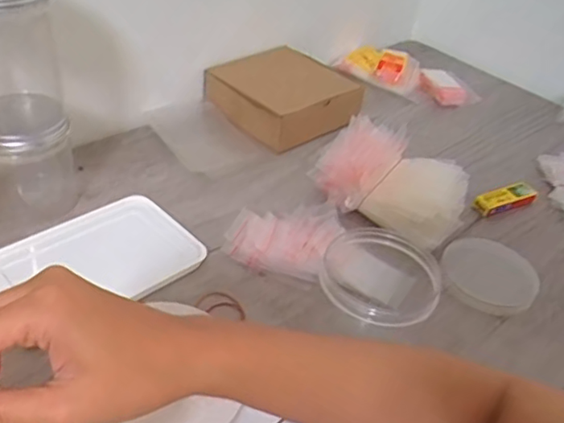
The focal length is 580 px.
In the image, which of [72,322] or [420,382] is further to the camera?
[420,382]

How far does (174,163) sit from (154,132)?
79mm

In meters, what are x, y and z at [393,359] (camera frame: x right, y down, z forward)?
(0.062, 0.082, 0.326)

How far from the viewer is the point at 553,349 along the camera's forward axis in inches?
22.80

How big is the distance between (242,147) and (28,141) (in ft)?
1.015

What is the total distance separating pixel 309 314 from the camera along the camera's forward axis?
55.4 cm

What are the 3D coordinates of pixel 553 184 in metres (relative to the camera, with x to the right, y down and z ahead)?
(0.377, -0.038, 0.819)

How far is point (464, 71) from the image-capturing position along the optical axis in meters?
1.163

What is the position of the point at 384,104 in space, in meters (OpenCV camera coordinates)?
(0.172, -0.182, 0.987)

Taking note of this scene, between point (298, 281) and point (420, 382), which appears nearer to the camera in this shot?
point (420, 382)

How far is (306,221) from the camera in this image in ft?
1.973

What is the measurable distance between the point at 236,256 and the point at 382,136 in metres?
0.251

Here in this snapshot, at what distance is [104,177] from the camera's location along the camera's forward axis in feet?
2.245

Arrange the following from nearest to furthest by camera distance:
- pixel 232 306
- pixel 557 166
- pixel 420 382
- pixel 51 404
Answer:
pixel 51 404, pixel 420 382, pixel 232 306, pixel 557 166

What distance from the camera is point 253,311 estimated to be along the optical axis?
55.3 cm

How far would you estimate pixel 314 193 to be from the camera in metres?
0.691

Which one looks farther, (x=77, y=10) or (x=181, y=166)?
(x=181, y=166)

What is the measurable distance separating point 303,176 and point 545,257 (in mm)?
302

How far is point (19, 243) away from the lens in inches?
22.44

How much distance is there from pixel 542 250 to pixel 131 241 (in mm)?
483

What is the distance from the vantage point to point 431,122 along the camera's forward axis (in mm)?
979

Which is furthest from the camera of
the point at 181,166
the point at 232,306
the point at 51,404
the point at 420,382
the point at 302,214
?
the point at 181,166

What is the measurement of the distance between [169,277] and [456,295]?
0.290 m
